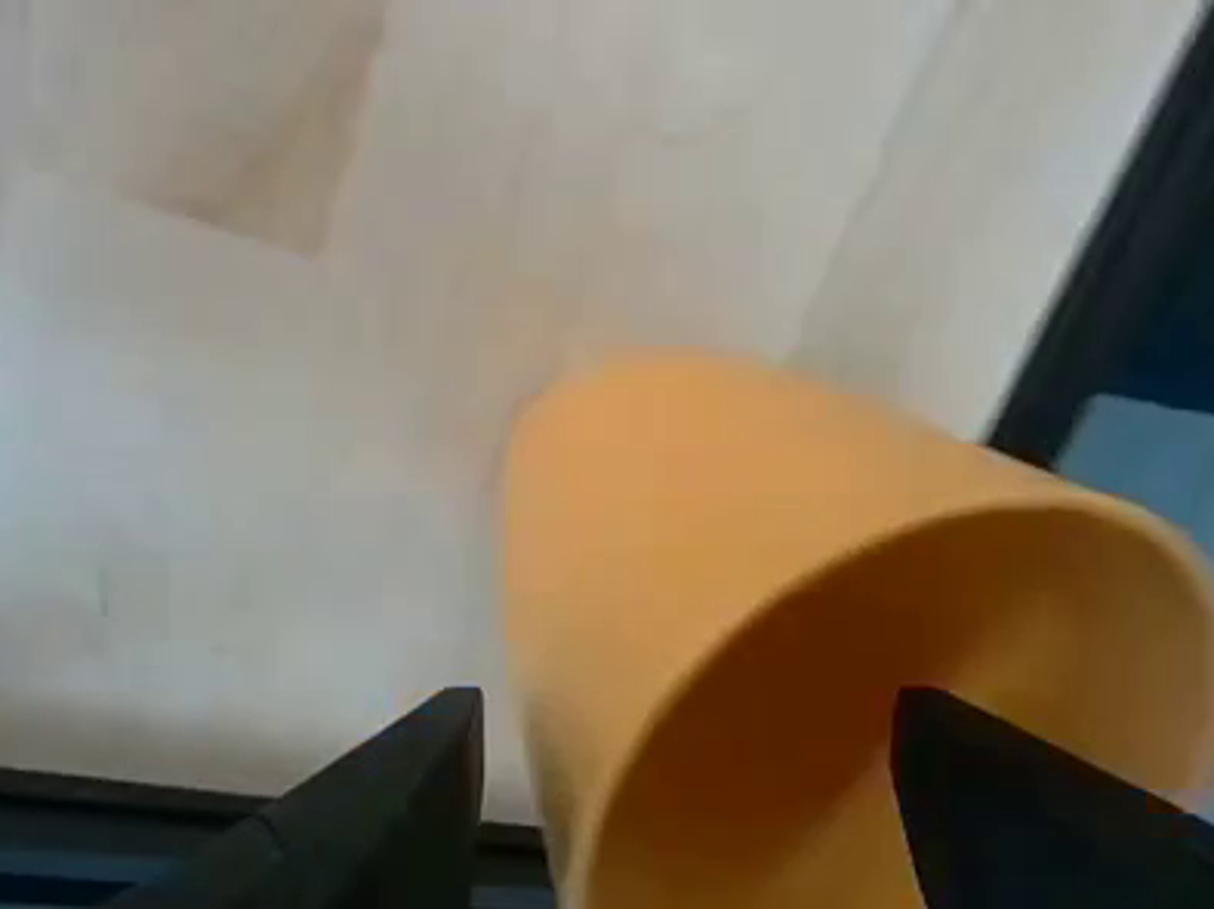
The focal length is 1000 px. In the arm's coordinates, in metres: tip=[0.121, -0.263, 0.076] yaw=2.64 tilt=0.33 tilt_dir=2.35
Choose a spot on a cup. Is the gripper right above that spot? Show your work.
Cup: pixel (784, 556)
Spot straight below the gripper: (524, 480)
Gap right in the picture ≈ 0.005 m
Gap up in the picture ≈ 0.024 m (measured in the arm's xy plane; from this camera angle, the point appears below the landing spot)
Picture right, in the arm's axes = (cos(yaw), sin(yaw)) = (cos(2.64), sin(2.64)) = (-0.877, 0.481)
Picture up, in the arm's axes = (-sin(yaw), cos(yaw)) = (-0.481, -0.877)
Move = gap right × picture right + gap up × picture up = 0.005 × (-0.877, 0.481) + 0.024 × (-0.481, -0.877) = (-0.016, -0.019) m
Goal = tip + move = (0.121, -0.263) + (-0.016, -0.019) = (0.105, -0.282) m
Length of the move = √((-0.016)² + (-0.019)²) = 0.025 m
Lined up (within 0.02 m)? 0.025 ≥ 0.02, so no
